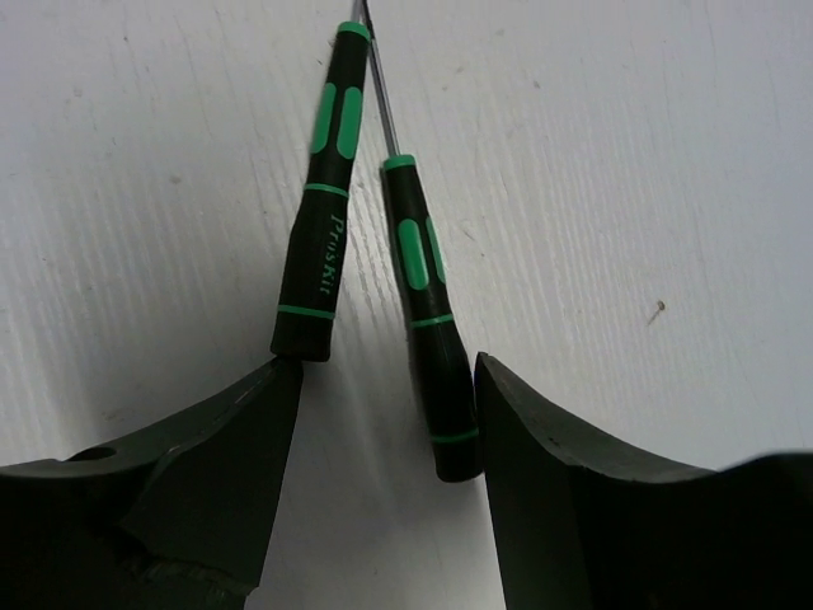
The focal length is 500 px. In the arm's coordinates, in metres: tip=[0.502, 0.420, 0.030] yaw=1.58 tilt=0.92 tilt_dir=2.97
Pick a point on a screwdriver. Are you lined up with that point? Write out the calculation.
Screwdriver: at (441, 371)
Spot straight below the gripper: (381, 365)
Gap right in the image ≈ 0.015 m
Gap up in the image ≈ -0.001 m
Image right, in the arm's axes = (cos(yaw), sin(yaw)) = (cos(1.58), sin(1.58)) = (-0.009, 1.000)
Image up, in the arm's axes = (-sin(yaw), cos(yaw)) = (-1.000, -0.009)
Move = gap right × image right + gap up × image up = 0.015 × (-0.009, 1.000) + (-0.001) × (-1.000, -0.009) = (0.001, 0.015) m
New position = tip + move = (0.502, 0.420) + (0.001, 0.015) = (0.503, 0.435) m
Length of the move = √(0.001² + 0.015²) = 0.015 m
Lined up (within 0.02 m)? 0.015 < 0.02, so yes
